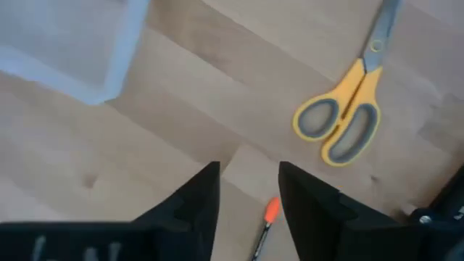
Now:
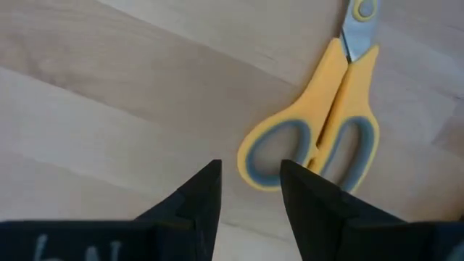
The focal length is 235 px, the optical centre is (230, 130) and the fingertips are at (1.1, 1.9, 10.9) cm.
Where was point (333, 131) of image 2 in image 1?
[352, 111]
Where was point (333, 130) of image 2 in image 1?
[352, 110]
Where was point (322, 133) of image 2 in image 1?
[346, 111]
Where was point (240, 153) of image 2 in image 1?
[295, 117]
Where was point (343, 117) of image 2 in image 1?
[358, 103]
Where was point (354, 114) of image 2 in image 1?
[365, 102]
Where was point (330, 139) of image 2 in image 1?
[350, 115]
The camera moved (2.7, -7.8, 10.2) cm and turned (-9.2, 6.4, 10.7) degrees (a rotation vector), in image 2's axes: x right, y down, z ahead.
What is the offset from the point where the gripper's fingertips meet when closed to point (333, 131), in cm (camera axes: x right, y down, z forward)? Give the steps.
Same point in image 1: (352, 111)
Lens distortion: small
With the camera's turn undone = (352, 111) rotated by (9.2, -6.4, -10.7) degrees = (315, 54)
Shift in y = 54 - 131 = -77 px
Pixels from centre = 54 - 130 = -76 px
Depth = (focal length * move down - pixels from centre * move ahead) / shift = (235 * (-7.8) - (-76) * 10.2) / (-77) = (-1833 - (-775.2)) / (-77) = -1057.8 / (-77) = 13.7 cm
Right of the camera = (x - centre x) * depth / focal length = (333 - 230) * 13.7 / 235 = 6.0 cm
Down from the camera = (y - centre y) * depth / focal length = (131 - 130) * 13.7 / 235 = 0.1 cm
Offset = (right, down, depth) - fingertips = (6.0, 0.1, 13.7) - (1.1, 1.9, 10.9) = (4.9, -1.8, 2.8) cm
Between the fingers? no
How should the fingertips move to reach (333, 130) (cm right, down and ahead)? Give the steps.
Same point in image 1: (352, 110)
Lens distortion: small
With the camera's turn undone = (352, 110) rotated by (9.2, -6.4, -10.7) degrees = (315, 53)
Shift in y = 53 - 130 = -77 px
Pixels from centre = 53 - 130 = -77 px
Depth = (focal length * move down - pixels from centre * move ahead) / shift = (235 * (-7.8) - (-77) * 10.2) / (-77) = (-1833 - (-785.4)) / (-77) = -1047.6 / (-77) = 13.6 cm
Right of the camera = (x - centre x) * depth / focal length = (333 - 230) * 13.6 / 235 = 6.0 cm
Down from the camera = (y - centre y) * depth / focal length = (130 - 130) * 13.6 / 235 = 0.0 cm
Offset = (right, down, depth) - fingertips = (6.0, 0.0, 13.6) - (1.1, 1.9, 10.9) = (4.9, -1.9, 2.7) cm
Between the fingers? no
